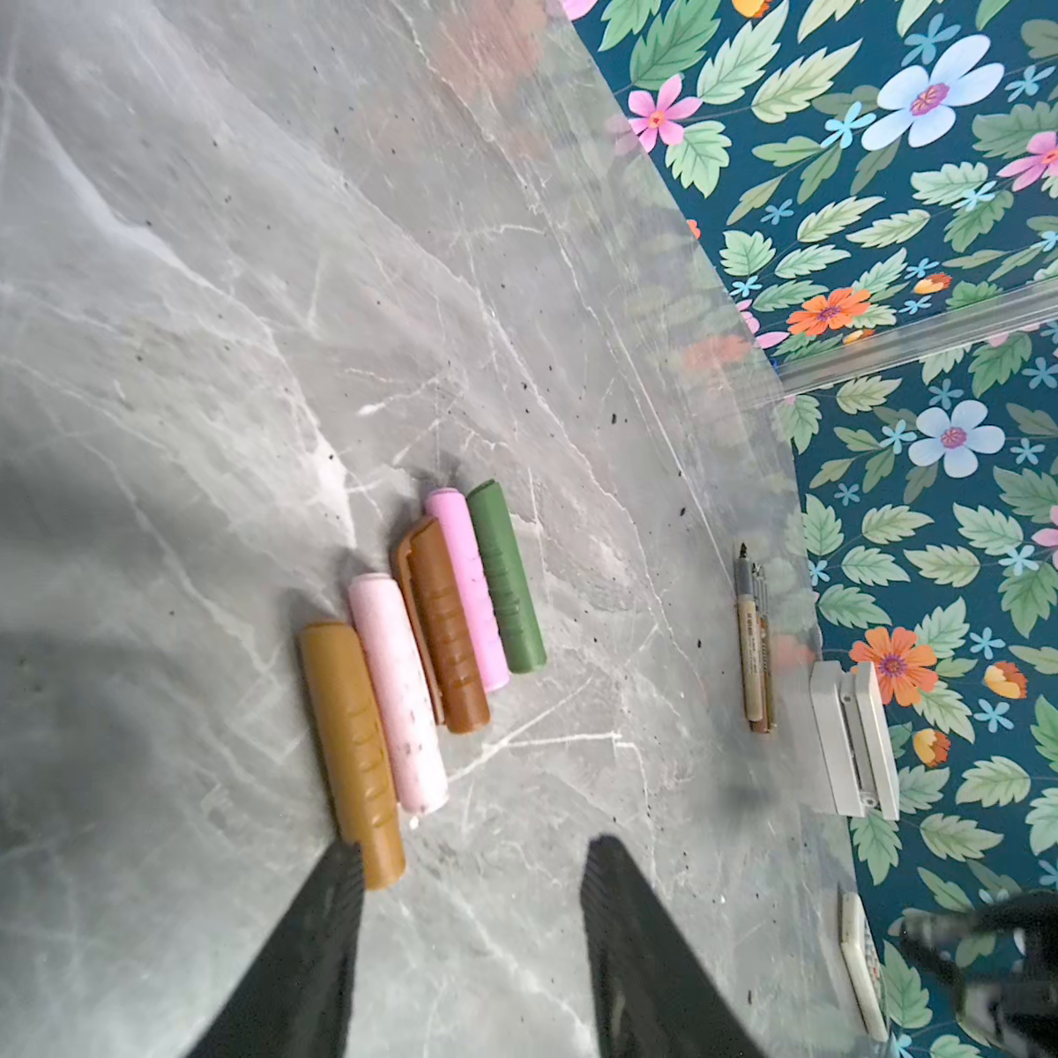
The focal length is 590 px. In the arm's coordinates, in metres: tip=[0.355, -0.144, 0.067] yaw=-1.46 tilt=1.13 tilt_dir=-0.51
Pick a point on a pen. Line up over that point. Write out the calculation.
Pen: at (745, 570)
Spot straight below the gripper: (474, 877)
Gap right in the image ≈ 0.383 m
Gap up in the image ≈ 0.149 m
Image right, in the arm's axes = (cos(yaw), sin(yaw)) = (cos(-1.46), sin(-1.46)) = (0.111, -0.994)
Image up, in the arm's axes = (-sin(yaw), cos(yaw)) = (0.994, 0.111)
Move = gap right × image right + gap up × image up = 0.383 × (0.111, -0.994) + 0.149 × (0.994, 0.111) = (0.191, -0.364) m
Goal = tip + move = (0.355, -0.144) + (0.191, -0.364) = (0.546, -0.508) m
Length of the move = √(0.191² + (-0.364)²) = 0.411 m
Already lined up (within 0.02 m)? 0.411 ≥ 0.02, so no
